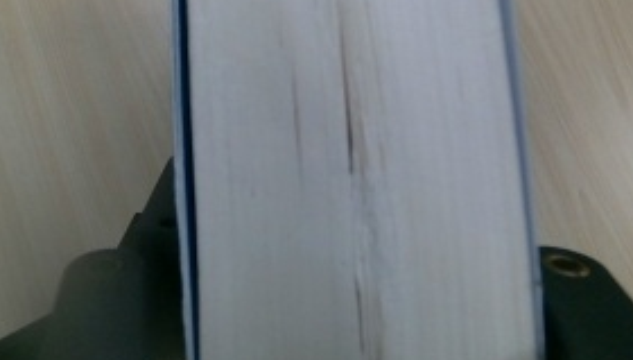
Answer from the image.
Who's closer to the camera, the surface at column 19, row 134 or the book at column 351, row 157? book at column 351, row 157
In this picture, how far from the camera is the surface at column 66, row 256? [inches] 10.3
Answer this for the image: the surface at column 552, row 170 closer to the camera than the surface at column 430, row 46? no
If I'm looking through this camera, how far away is the surface at column 401, row 232? [inches] 2.6
how far away is the surface at column 417, row 64 from the camera in this shot
[inches] 2.6
distance camera the surface at column 270, row 345
[inches] 2.5
